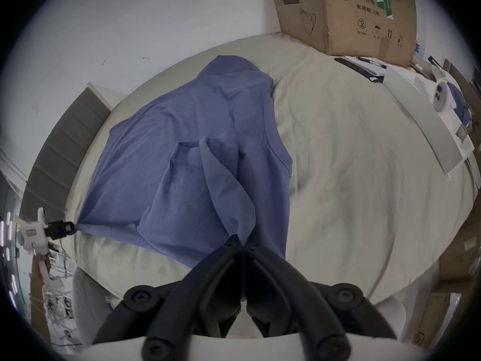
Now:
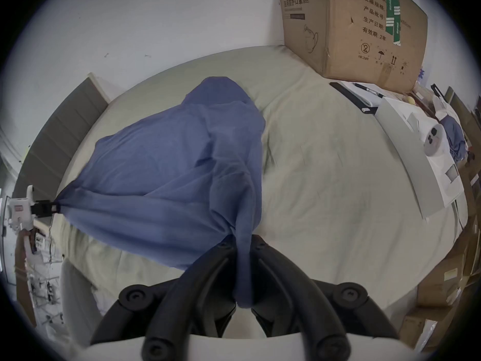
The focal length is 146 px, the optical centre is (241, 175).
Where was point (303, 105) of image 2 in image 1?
[315, 77]
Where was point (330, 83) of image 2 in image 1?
[335, 59]
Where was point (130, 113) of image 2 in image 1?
[136, 111]
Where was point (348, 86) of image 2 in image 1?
[353, 60]
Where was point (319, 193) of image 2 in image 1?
[353, 151]
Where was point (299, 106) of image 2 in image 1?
[312, 78]
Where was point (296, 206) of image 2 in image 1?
[334, 164]
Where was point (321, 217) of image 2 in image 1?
[360, 173]
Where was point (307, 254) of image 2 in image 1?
[355, 212]
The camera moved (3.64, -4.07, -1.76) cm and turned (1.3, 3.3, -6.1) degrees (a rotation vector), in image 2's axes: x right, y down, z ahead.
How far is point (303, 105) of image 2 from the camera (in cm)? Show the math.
Same point in image 1: (315, 77)
Lens distortion: too large to triangulate
Depth by eye ≈ 29.6 cm
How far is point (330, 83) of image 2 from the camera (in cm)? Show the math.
Same point in image 1: (335, 59)
Lens distortion: too large to triangulate
Depth by eye ≈ 34.5 cm
